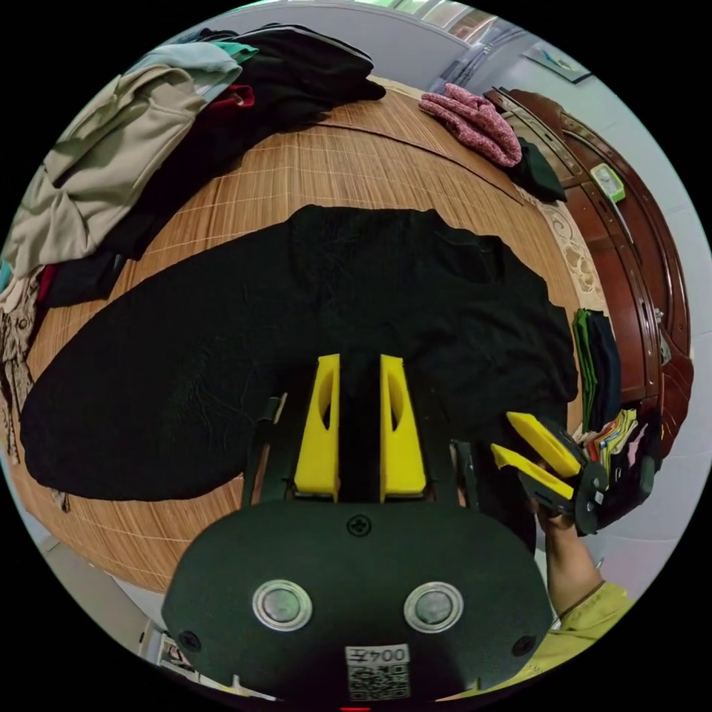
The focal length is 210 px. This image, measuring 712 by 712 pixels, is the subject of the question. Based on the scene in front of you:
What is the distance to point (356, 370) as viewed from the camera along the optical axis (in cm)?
20.5

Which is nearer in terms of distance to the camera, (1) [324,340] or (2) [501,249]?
(1) [324,340]

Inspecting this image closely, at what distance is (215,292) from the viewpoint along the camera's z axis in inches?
7.08

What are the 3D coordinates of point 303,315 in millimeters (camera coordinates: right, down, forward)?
(-54, -46, 199)

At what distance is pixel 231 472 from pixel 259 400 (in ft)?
0.240

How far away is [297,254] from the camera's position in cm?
20.3

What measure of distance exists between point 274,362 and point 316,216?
0.180 m

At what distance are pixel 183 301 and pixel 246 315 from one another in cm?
8.0

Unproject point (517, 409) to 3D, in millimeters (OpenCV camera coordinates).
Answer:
(256, 75, 274)

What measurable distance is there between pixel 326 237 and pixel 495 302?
27.6 centimetres

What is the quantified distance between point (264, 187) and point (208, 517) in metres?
0.424

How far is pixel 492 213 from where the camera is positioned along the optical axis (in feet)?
1.216

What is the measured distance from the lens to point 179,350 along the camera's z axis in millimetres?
165

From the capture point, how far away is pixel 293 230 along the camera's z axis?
20.3 centimetres

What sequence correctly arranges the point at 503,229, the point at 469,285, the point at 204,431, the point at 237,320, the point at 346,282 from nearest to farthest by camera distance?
the point at 204,431
the point at 237,320
the point at 346,282
the point at 469,285
the point at 503,229

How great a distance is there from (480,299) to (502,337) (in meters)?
0.070

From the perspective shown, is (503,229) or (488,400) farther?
(503,229)

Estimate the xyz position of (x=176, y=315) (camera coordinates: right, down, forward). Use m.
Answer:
(-0.190, -0.049, 0.166)

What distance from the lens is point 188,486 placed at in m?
0.139

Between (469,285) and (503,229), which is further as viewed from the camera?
(503,229)

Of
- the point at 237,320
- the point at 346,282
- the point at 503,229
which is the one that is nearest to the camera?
the point at 237,320

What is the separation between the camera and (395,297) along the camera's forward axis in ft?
0.774

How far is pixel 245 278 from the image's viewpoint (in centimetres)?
18.9
